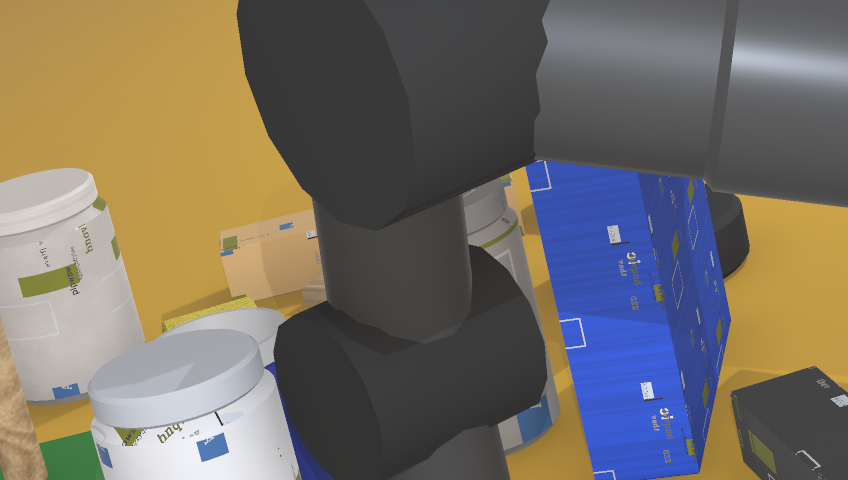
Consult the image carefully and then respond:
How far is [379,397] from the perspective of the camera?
0.976 metres

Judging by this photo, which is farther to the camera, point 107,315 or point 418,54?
point 107,315

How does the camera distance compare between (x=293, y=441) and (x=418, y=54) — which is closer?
(x=418, y=54)

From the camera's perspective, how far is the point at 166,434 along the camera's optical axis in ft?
3.404

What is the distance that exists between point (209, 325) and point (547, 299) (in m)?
0.232

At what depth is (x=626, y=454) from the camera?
116.7cm

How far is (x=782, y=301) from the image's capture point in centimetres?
135.0

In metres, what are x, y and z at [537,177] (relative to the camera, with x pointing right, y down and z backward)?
(0.053, -0.029, -1.125)

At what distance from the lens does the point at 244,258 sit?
5.072ft

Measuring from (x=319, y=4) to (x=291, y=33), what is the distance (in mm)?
20

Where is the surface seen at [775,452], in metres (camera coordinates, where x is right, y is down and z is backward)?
(0.161, 0.097, -1.102)

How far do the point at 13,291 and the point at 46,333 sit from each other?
1.26 inches

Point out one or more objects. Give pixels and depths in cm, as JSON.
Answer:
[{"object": "jar", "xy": [62, 284], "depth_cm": 142.9}]

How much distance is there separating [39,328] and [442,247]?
0.517 m

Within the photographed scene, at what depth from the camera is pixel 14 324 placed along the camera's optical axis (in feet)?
4.720

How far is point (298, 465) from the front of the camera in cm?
113.7

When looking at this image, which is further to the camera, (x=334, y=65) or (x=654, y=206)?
(x=654, y=206)

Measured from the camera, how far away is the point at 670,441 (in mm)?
1160
